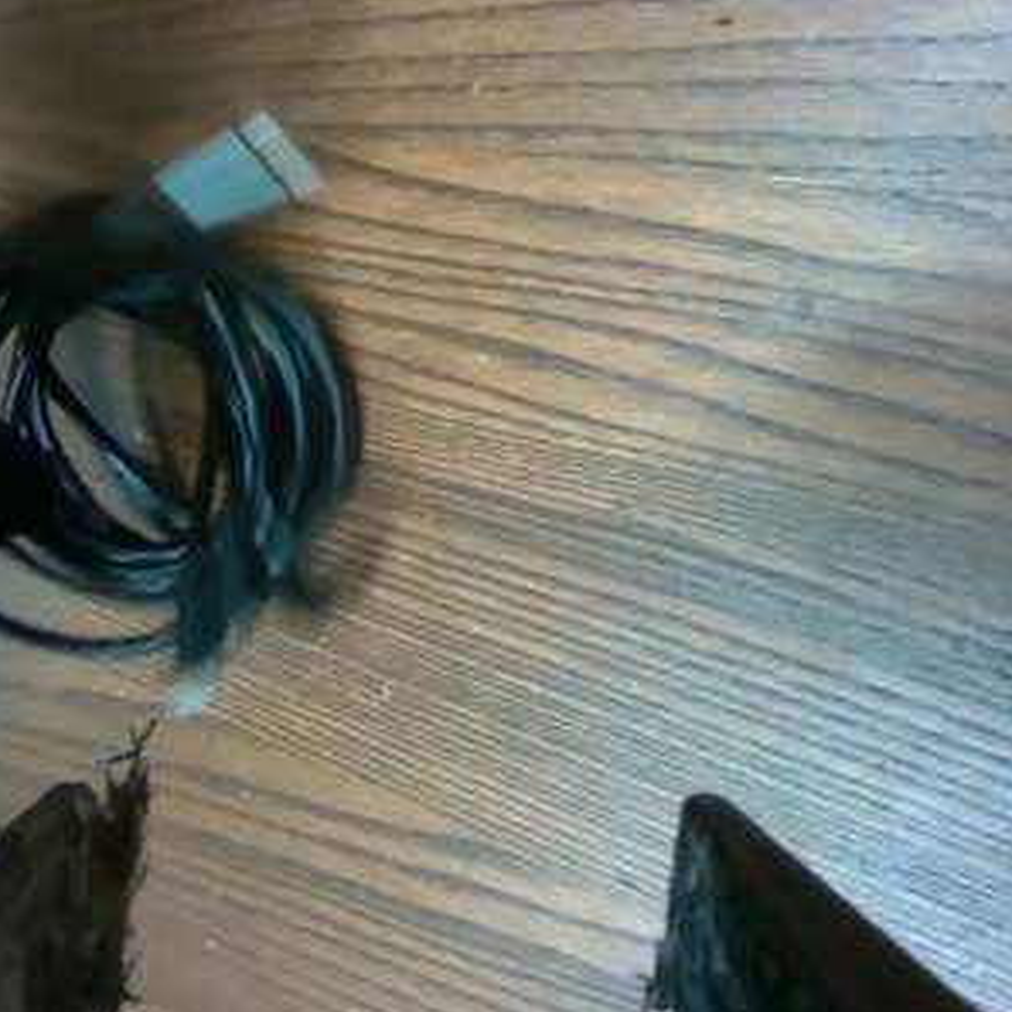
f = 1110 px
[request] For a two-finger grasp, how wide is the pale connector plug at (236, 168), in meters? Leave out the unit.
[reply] 0.022
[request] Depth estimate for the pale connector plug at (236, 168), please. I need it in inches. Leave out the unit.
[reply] 10.3
